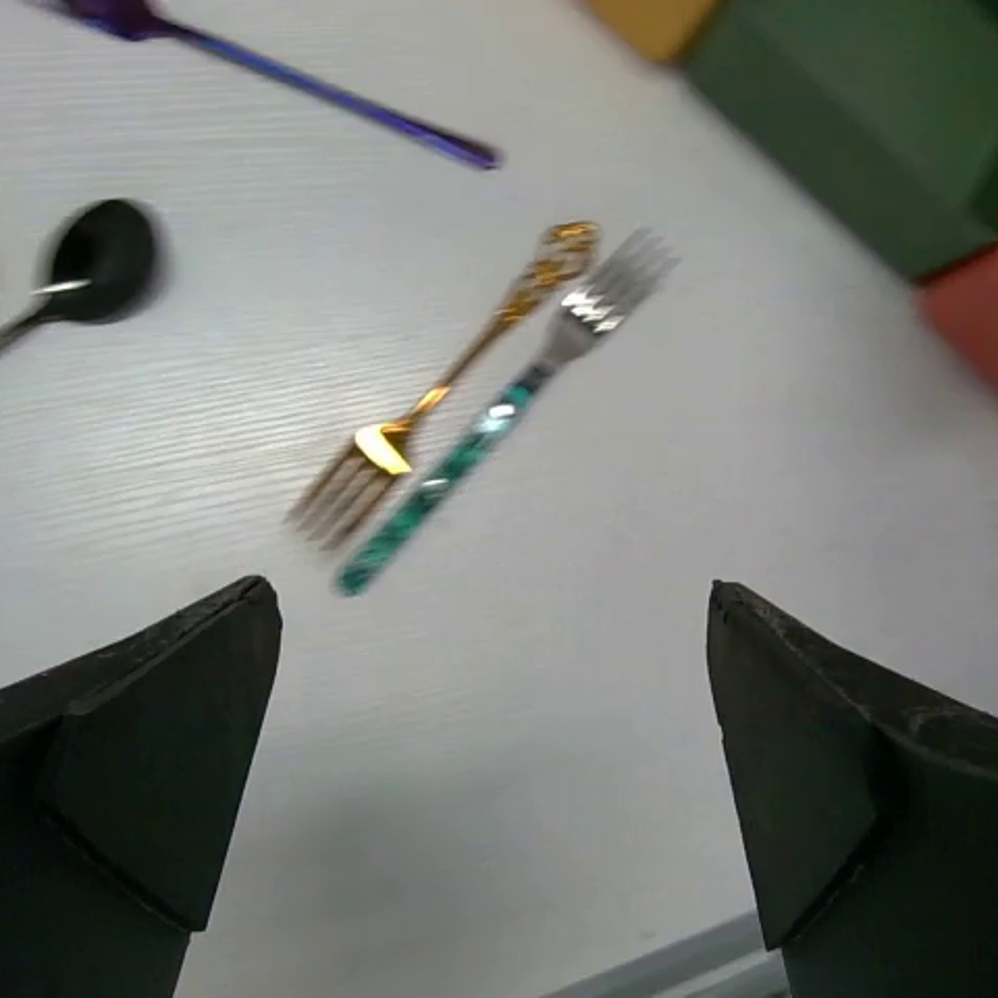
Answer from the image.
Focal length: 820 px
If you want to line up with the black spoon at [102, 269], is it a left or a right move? Left.
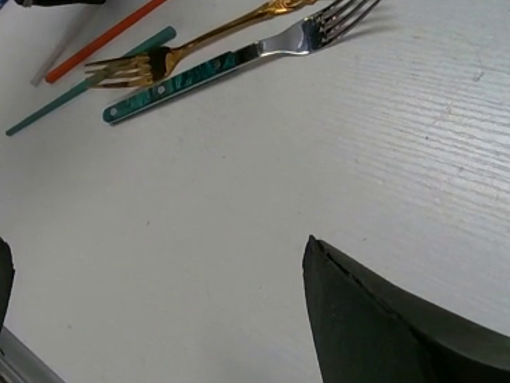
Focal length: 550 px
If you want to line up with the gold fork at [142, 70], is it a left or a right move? Left.
